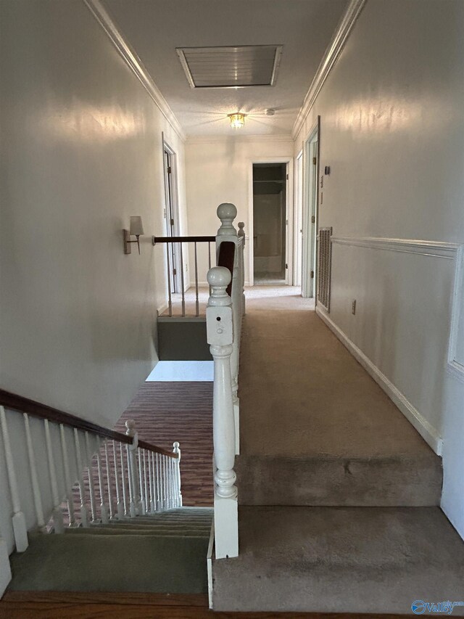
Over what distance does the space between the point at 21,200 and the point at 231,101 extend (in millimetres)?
3877

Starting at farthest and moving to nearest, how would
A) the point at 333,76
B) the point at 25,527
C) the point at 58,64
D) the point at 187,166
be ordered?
the point at 187,166, the point at 333,76, the point at 58,64, the point at 25,527

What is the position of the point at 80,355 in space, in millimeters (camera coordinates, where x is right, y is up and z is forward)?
(-963, -296, 2609)

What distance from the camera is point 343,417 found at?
2.06m

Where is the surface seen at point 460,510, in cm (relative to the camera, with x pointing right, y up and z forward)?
(87, -76, 155)

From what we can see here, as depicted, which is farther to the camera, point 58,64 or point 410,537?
point 58,64

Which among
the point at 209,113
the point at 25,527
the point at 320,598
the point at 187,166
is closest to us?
the point at 320,598

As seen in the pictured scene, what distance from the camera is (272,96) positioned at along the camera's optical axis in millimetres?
4887

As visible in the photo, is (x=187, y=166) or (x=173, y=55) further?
(x=187, y=166)

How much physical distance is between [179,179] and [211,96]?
171 centimetres

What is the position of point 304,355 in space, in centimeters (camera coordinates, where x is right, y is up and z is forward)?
(54, -34, 307)

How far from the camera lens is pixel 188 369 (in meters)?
6.83

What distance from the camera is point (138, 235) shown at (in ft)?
12.5

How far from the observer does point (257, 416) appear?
2082 mm

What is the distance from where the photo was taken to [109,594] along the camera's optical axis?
145 centimetres

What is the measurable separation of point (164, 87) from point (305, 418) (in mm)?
4080

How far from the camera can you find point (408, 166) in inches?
81.0

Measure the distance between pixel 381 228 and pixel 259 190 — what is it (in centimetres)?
776

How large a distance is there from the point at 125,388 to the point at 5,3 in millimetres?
2667

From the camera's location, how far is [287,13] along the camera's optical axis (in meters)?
3.01

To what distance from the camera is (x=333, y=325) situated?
3.74 meters

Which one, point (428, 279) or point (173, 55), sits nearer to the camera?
point (428, 279)

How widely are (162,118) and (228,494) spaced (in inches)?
197
